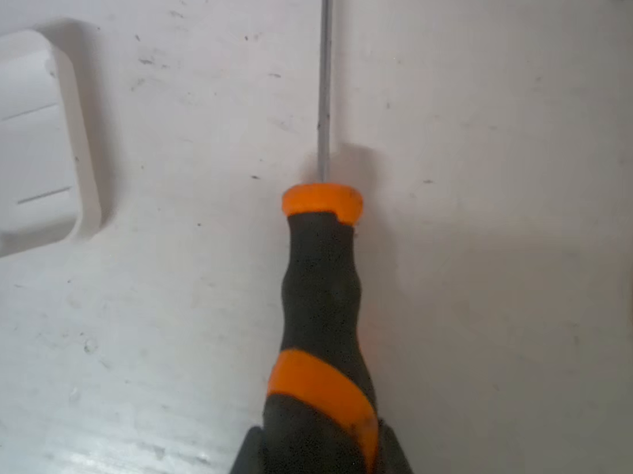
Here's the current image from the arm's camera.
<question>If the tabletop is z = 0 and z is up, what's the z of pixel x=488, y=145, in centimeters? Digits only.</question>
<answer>0.0</answer>
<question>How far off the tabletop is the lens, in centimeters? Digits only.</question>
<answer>10.4</answer>
